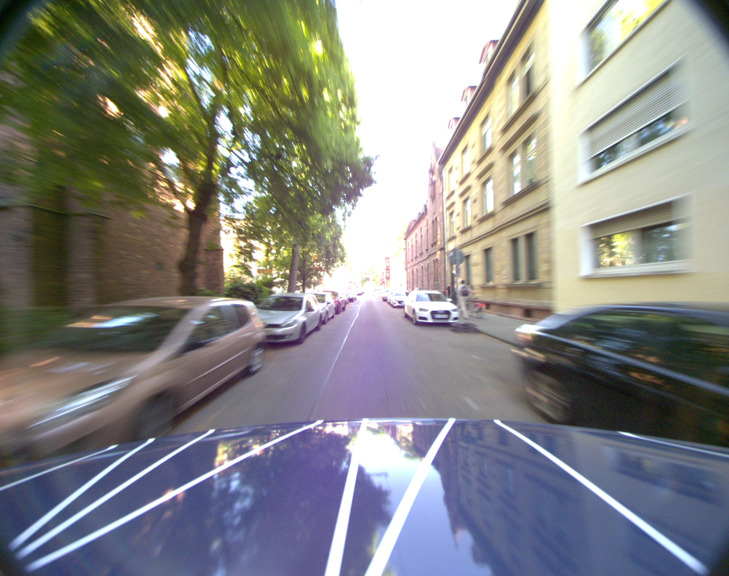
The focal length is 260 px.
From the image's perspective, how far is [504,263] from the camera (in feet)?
38.3

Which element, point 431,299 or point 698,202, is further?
point 431,299

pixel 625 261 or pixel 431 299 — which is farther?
pixel 431 299

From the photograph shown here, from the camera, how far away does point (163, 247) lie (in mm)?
16709

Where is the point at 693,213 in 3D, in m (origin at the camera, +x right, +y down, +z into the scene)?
(6.18, -1.46, 4.82)

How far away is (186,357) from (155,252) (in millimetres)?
17224

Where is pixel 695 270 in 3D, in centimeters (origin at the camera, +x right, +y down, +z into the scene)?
(618, -38, 481)

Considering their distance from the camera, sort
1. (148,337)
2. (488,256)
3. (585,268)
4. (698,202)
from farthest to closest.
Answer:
(488,256)
(585,268)
(698,202)
(148,337)

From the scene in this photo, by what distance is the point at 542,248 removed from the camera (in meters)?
8.95

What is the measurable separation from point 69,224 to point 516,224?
19179 mm

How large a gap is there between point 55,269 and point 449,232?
21.9m

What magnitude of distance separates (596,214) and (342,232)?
59.6 ft

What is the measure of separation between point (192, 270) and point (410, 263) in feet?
104

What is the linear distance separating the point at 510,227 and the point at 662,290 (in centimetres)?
627

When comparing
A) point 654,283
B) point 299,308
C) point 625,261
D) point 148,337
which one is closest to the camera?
point 148,337

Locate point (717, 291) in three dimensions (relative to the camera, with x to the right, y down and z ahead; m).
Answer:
(6.17, 0.02, 4.49)

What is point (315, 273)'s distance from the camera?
32.7 m

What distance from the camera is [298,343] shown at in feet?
24.2

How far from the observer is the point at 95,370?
2569 millimetres

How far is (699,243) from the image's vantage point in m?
4.73

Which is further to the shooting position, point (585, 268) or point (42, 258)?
point (42, 258)

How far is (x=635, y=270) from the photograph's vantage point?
6.07 m

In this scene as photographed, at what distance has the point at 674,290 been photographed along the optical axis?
5.13 metres
